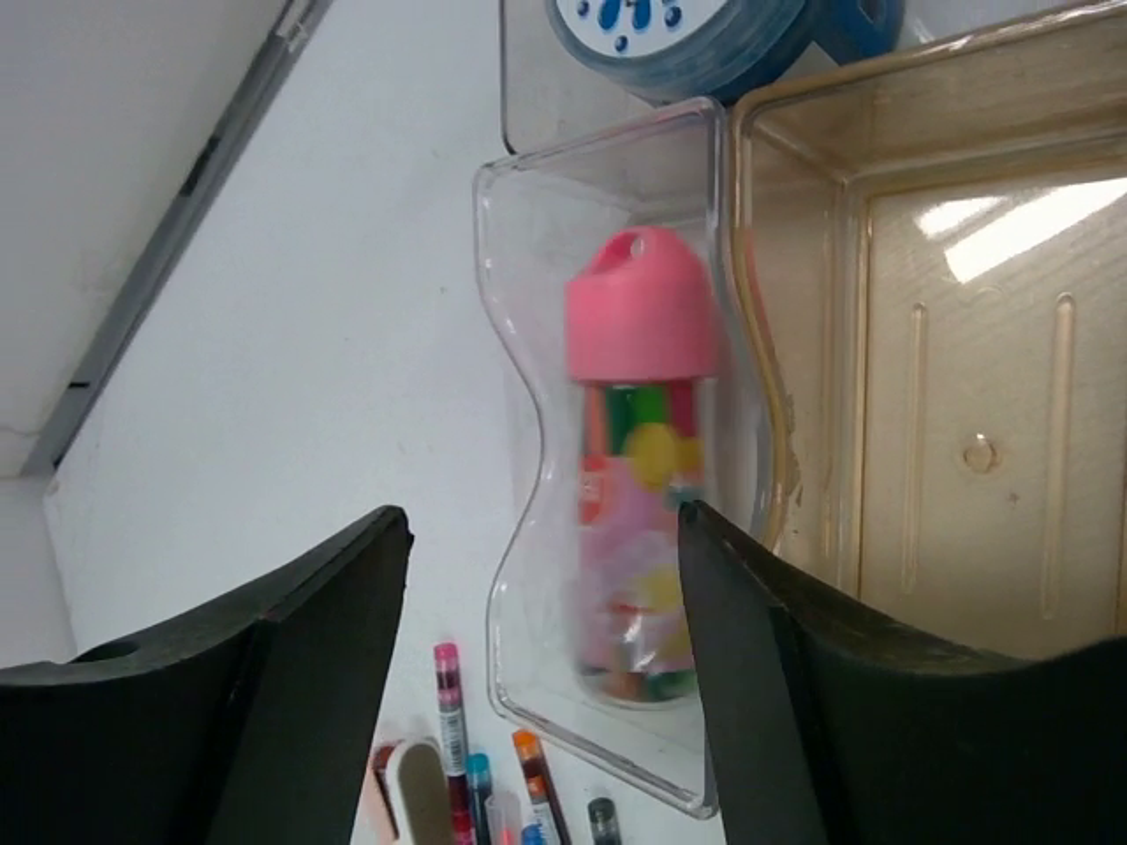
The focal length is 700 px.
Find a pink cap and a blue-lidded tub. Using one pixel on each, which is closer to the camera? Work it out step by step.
Pink cap: at (640, 303), depth ≈ 18.9 cm
Blue-lidded tub: at (671, 51), depth ≈ 14.5 cm
Compare the depths: 14.5 < 18.9
Closer: blue-lidded tub
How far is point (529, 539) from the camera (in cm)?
27.9
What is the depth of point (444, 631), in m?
0.316
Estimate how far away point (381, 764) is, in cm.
33.3
